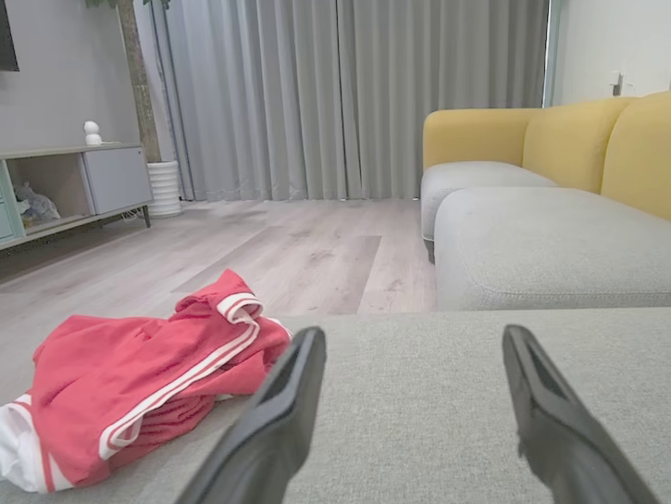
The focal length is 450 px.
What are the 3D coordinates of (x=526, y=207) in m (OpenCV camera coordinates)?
(0.484, -0.118, 1.116)

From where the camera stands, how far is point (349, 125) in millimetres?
3768

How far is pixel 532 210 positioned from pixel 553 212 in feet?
0.18

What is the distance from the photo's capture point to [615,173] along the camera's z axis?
56.95 inches

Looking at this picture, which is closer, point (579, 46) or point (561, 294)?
point (561, 294)

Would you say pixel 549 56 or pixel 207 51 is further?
pixel 207 51

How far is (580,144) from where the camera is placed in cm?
175.9

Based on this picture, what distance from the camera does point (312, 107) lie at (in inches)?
148.90

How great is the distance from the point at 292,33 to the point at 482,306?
3506 mm

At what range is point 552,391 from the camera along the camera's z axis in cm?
7.9

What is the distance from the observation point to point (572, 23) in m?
2.79

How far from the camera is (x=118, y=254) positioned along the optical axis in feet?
8.02

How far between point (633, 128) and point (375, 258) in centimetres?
114.5

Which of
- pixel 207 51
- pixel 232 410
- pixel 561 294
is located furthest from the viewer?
pixel 207 51

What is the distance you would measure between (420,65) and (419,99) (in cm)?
24.4

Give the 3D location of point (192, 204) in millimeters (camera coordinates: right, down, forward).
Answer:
(-1130, -372, 3950)

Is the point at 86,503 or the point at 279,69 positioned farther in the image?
the point at 279,69

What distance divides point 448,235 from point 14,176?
233.3cm

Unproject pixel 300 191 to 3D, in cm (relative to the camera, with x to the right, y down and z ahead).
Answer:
(-27.8, -49.6, 395.2)

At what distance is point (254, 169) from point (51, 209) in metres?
1.70

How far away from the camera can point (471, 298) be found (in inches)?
27.53

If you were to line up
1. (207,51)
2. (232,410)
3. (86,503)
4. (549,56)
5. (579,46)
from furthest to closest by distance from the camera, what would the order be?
(207,51) > (549,56) > (579,46) > (232,410) > (86,503)

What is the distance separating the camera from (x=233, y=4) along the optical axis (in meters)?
3.71
